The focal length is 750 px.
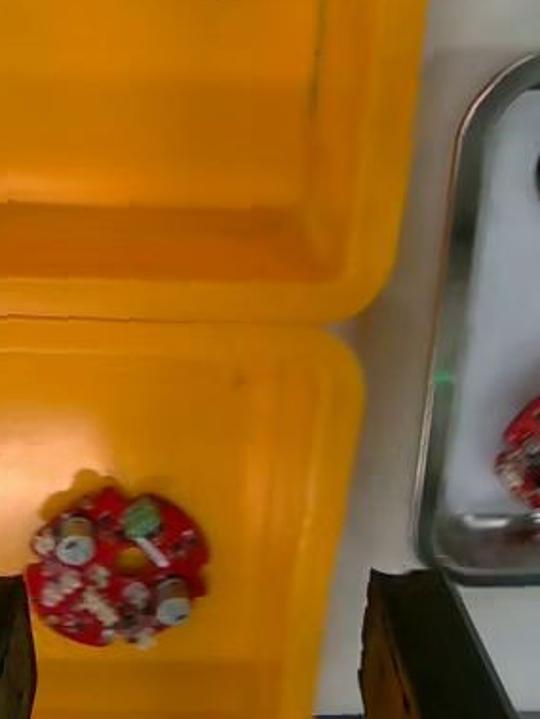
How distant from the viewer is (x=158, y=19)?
26.9 cm

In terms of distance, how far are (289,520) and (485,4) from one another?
0.743 ft

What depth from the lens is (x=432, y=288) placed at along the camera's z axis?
0.343m

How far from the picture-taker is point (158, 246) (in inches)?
11.03

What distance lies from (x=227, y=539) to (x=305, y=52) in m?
0.244

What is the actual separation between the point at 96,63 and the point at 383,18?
118 mm

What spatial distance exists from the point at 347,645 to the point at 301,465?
0.181 m

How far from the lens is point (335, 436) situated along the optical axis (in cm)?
29.4

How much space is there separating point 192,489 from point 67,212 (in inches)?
6.09

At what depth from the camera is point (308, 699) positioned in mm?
365

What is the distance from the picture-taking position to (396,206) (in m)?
0.249

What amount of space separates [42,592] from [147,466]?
0.280 feet

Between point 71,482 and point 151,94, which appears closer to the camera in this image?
point 151,94

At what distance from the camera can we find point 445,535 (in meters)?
0.397

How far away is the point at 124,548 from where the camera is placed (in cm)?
38.7

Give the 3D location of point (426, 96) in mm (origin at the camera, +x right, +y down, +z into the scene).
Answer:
(64, -107, 299)

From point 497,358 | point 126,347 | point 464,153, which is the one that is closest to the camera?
point 126,347

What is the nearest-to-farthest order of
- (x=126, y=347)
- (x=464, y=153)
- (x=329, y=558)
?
1. (x=126, y=347)
2. (x=464, y=153)
3. (x=329, y=558)

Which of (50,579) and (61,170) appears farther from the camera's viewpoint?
(50,579)

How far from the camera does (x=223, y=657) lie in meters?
0.441

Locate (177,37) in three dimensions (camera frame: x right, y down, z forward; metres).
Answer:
(-0.035, -0.124, 0.273)

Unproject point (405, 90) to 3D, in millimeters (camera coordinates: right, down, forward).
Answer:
(43, -85, 230)

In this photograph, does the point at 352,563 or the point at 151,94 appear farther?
the point at 352,563
